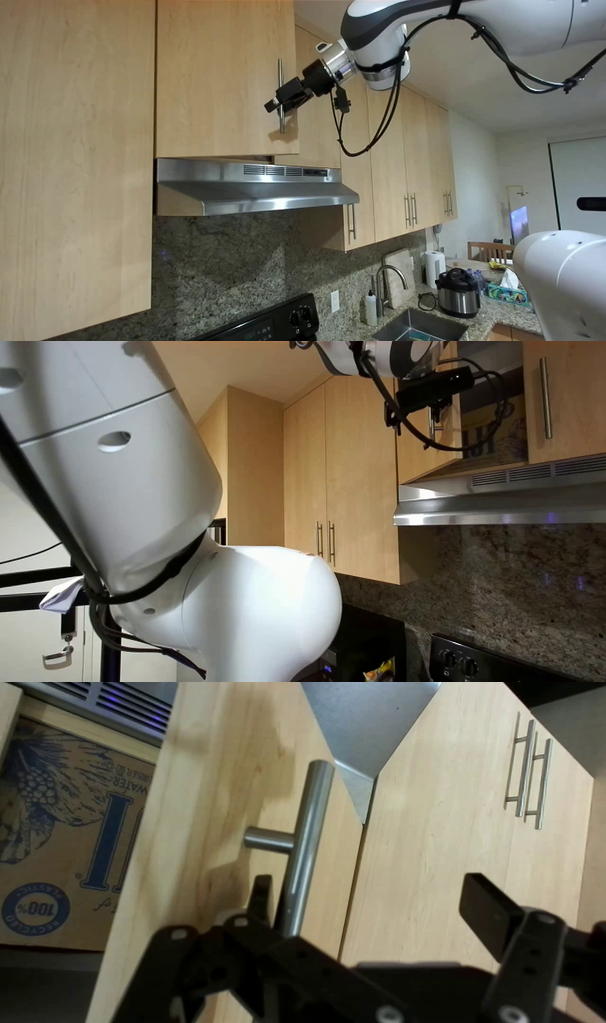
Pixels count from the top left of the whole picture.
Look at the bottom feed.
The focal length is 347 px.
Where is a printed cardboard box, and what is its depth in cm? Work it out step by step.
Location: (71, 838)
Opposite edges: (29, 946), (85, 738)
Size in the image = sqrt((85 - 29)^2 + (946 - 738)^2) = 215 px
Actual size ≈ 17.9 cm
Depth = focal length * actual size / size in the image = 347 * 17.9 / 215 = 28.9 cm
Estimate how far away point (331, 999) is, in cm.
7.5
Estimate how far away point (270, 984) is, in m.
0.096
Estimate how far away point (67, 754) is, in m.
0.291
